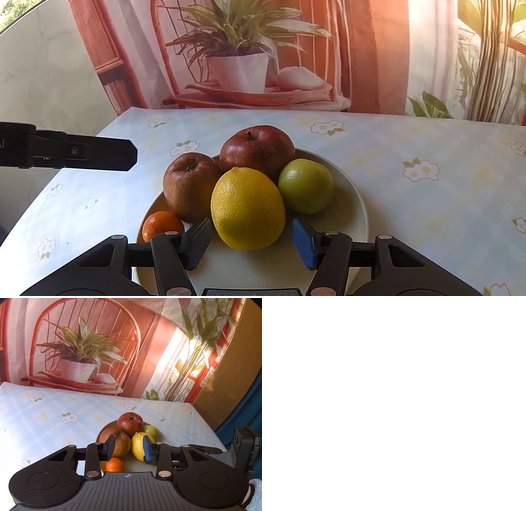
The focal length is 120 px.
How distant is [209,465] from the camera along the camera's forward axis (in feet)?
0.186

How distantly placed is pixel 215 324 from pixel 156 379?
442mm

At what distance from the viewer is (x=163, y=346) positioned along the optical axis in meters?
0.438

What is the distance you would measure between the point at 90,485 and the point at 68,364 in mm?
443

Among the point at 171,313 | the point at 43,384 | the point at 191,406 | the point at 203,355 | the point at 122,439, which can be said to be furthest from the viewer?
the point at 191,406

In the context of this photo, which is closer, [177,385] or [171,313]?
[171,313]

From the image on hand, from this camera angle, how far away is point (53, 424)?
25.4 centimetres

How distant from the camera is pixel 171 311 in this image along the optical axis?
0.325 metres

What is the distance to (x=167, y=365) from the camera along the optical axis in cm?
51.1

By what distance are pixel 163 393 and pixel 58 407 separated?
506 mm

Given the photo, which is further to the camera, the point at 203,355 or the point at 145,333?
the point at 203,355

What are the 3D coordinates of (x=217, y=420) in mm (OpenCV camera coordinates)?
(643, 87, 715)

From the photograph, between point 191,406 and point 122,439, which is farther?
point 191,406

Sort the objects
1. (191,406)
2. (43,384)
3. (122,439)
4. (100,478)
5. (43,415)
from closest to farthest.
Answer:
(100,478)
(122,439)
(43,415)
(43,384)
(191,406)

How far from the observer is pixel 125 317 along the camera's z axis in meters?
0.322

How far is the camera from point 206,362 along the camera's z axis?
53.3 centimetres

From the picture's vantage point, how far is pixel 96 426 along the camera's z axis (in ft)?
0.981

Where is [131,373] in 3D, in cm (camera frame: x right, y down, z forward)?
(1.1, -14.4, 49.5)

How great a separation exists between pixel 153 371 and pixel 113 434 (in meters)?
0.388

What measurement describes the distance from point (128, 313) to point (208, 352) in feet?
1.483

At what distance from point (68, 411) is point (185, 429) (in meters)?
0.396

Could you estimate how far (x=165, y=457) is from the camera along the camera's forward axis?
0.257 ft

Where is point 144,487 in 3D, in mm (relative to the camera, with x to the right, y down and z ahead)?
(8, 38, 51)
